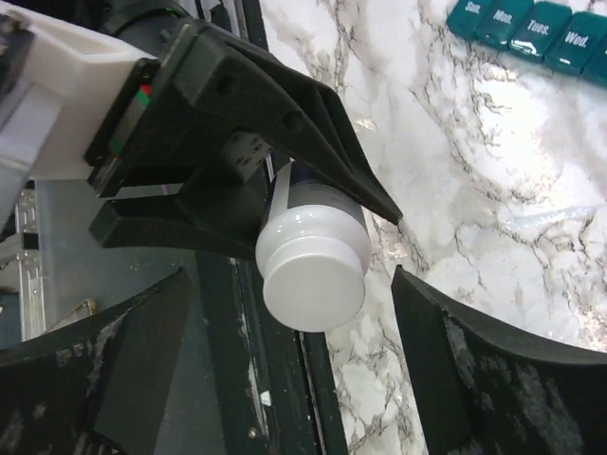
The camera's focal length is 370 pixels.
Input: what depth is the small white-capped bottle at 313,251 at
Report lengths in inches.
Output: Approximately 5.2 inches.
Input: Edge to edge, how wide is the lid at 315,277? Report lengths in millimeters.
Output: Approximately 37 millimeters.
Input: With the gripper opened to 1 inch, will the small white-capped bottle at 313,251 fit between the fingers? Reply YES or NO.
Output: NO.
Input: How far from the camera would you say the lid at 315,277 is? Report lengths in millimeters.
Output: Approximately 135 millimeters.
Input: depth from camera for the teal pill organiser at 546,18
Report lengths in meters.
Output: Approximately 0.280 meters.
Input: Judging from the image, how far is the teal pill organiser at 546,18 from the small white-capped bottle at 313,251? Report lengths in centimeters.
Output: Approximately 28.8 centimeters.
